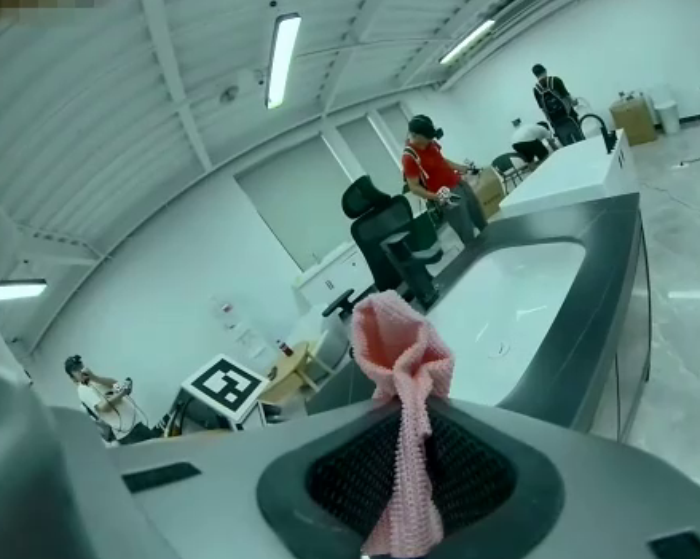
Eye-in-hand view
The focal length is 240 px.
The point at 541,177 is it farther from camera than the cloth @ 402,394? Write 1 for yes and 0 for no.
1
